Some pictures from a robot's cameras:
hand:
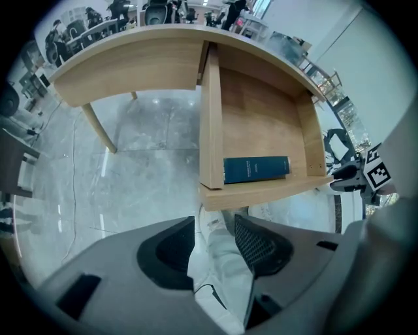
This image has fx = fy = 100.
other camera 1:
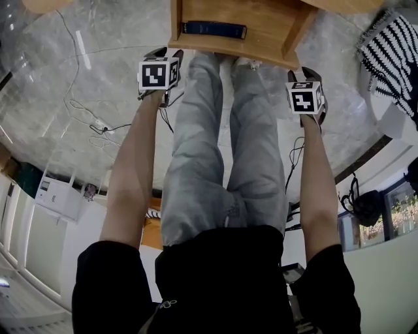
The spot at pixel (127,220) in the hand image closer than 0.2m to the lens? No.
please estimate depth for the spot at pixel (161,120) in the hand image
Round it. Approx. 0.50m.
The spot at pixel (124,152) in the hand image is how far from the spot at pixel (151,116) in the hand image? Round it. Approx. 0.25m.
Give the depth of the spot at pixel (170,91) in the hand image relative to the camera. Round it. Approx. 0.57m.
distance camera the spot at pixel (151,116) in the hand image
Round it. Approx. 0.49m.
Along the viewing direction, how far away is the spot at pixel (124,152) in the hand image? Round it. Approx. 0.40m.
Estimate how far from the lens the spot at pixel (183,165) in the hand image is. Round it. Approx. 0.46m.
